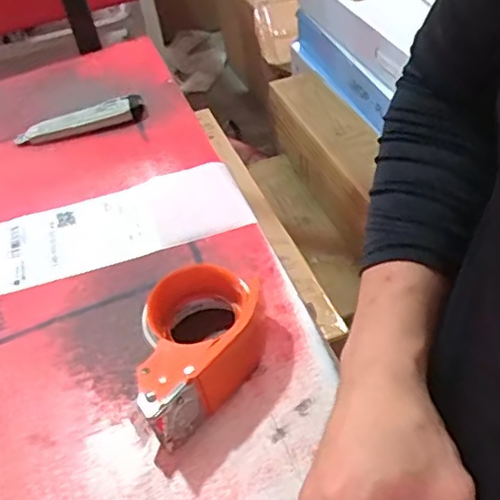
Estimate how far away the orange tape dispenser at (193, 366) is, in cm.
48.4
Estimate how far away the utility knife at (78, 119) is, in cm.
72.1
